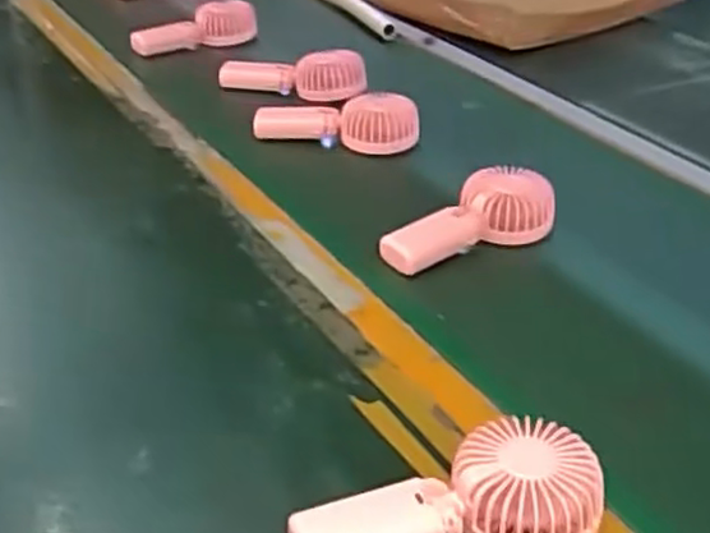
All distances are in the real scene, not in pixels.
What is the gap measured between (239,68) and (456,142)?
0.971 ft

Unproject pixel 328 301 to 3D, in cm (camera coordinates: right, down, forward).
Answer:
(-2.2, 2.8, 69.5)

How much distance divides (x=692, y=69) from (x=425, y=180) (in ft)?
1.760

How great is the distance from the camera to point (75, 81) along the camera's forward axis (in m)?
1.065

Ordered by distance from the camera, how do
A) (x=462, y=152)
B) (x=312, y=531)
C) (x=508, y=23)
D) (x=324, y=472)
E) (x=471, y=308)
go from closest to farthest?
(x=312, y=531) → (x=324, y=472) → (x=471, y=308) → (x=462, y=152) → (x=508, y=23)

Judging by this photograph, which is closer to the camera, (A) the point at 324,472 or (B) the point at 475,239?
(A) the point at 324,472

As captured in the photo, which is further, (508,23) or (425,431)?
(508,23)

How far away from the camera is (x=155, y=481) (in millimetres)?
529

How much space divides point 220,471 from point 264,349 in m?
0.128

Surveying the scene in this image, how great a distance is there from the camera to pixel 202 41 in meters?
1.172

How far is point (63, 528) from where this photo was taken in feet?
1.634

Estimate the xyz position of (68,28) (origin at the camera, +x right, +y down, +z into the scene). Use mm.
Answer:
(-414, -343, 1211)

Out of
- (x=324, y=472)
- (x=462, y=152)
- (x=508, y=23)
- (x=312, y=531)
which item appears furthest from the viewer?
(x=508, y=23)

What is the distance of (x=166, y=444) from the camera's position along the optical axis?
1.827 feet

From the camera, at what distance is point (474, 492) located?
19.35 inches

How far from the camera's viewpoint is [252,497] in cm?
51.7

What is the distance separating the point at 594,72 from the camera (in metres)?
1.211

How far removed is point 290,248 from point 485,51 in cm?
60.5

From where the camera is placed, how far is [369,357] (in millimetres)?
634

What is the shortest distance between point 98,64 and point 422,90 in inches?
16.47

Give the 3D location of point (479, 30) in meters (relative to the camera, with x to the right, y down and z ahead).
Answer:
(0.180, -0.343, 1.222)

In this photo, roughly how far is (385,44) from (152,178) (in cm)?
48.6

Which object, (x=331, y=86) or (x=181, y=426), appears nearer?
(x=181, y=426)
